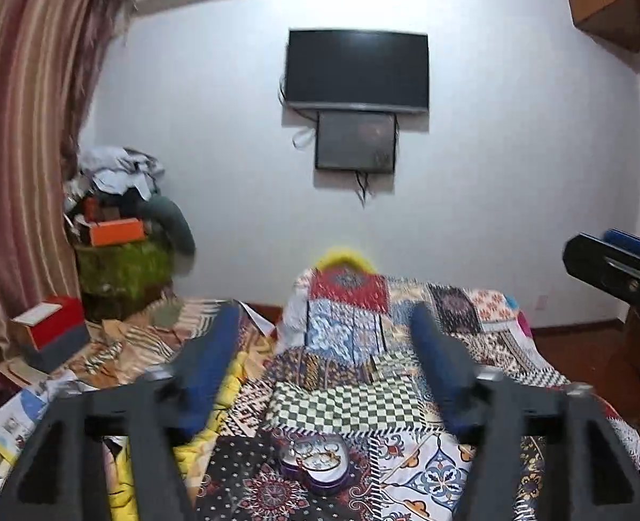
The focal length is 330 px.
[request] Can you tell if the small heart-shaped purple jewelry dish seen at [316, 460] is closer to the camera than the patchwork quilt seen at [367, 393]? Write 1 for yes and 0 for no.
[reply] 1
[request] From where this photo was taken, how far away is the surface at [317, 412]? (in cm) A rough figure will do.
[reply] 52 cm
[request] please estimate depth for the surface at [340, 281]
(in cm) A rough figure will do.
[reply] 102 cm
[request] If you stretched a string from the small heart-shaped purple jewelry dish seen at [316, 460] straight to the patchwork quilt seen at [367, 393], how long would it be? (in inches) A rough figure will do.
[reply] 7 in
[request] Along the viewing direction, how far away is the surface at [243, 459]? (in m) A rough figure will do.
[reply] 0.42 m
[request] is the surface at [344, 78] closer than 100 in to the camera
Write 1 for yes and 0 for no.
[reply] 1
